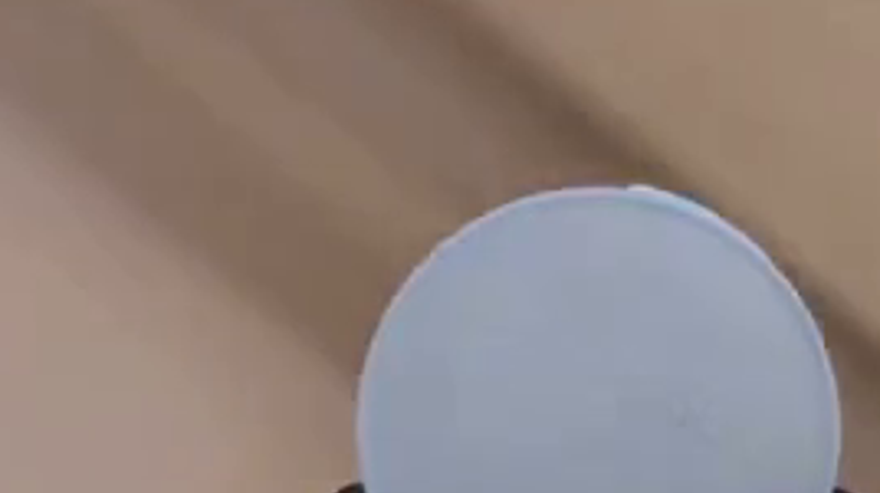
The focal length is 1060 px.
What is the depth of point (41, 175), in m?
0.245
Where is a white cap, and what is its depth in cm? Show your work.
Pixel: (599, 386)
Endpoints: (359, 427), (838, 427)
Size in pixels = 838 − 359 = 479 px
Real size ≈ 4.5 cm
Depth = focal length × real size ÷ size in pixels = 1060 × 4.5 ÷ 479 = 10.0 cm
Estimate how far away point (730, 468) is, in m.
0.097
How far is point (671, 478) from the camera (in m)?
0.097
